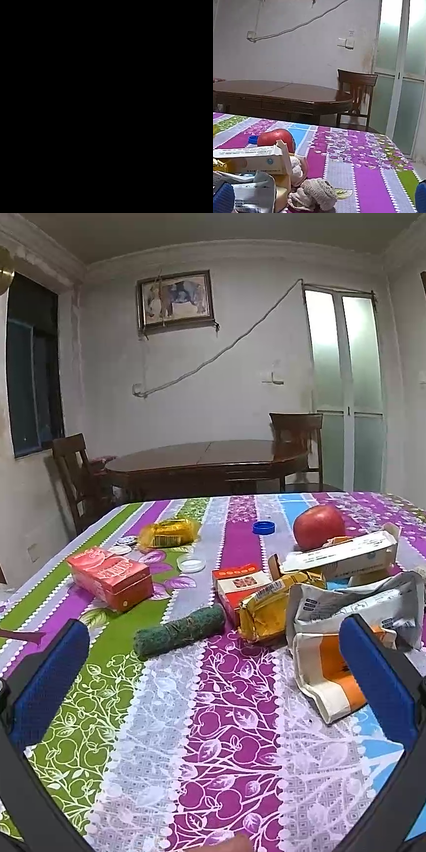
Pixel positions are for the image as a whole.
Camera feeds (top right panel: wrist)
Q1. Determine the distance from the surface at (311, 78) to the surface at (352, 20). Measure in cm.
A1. Roughly 74 cm.

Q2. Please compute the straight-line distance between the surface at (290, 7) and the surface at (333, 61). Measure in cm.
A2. Roughly 73 cm.

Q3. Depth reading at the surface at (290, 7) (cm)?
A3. Roughly 217 cm.

